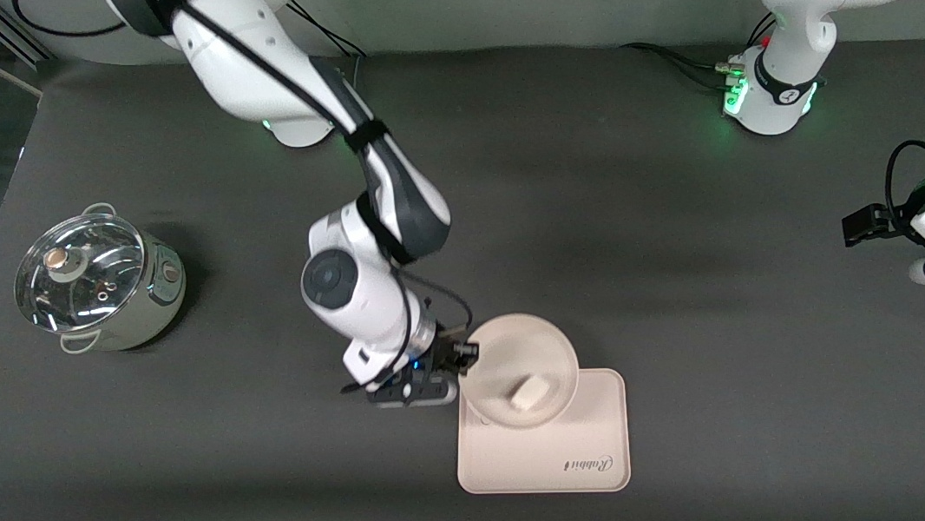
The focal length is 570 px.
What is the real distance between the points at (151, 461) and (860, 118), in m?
1.590
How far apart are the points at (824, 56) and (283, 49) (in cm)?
93.7
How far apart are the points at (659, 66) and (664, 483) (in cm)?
91.9
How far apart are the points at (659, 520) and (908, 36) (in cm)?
122.6
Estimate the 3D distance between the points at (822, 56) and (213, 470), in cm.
134.1
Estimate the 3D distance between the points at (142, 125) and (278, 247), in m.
0.489
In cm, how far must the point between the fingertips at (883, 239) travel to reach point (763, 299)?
37.1
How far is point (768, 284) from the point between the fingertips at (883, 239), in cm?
37.8
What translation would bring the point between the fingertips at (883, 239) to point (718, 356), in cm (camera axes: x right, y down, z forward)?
-9.9, 18.1, 33.0
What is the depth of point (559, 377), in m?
0.944
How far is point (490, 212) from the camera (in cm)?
119.3
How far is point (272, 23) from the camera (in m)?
0.625
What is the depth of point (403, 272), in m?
1.155
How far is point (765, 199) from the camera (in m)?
1.172
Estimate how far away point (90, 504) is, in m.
1.020
